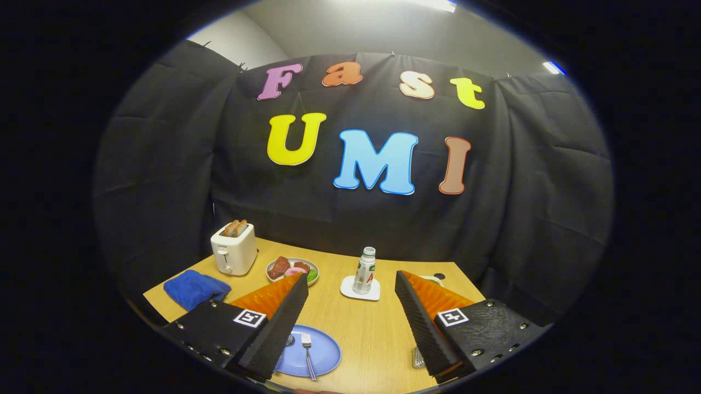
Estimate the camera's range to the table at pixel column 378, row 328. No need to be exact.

Maybe 0.40 m.

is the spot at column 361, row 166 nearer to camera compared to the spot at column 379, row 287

no

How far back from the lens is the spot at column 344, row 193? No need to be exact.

Its depth is about 0.82 m.

